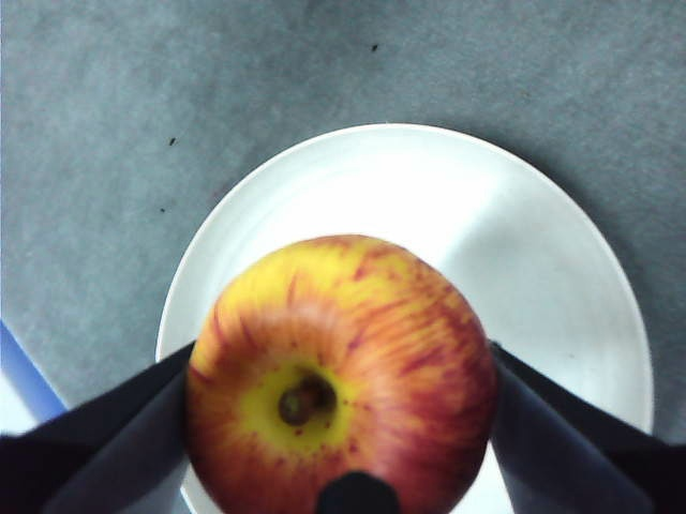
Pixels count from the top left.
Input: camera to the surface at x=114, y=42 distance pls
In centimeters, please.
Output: About 29.4 cm
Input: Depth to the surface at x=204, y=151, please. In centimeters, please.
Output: About 26.3 cm
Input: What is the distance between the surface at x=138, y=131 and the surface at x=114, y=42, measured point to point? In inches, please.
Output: About 2.5 in
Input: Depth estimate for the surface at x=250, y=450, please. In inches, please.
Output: About 3.7 in
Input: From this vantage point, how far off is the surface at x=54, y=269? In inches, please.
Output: About 11.4 in
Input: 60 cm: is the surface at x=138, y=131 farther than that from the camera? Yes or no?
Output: No
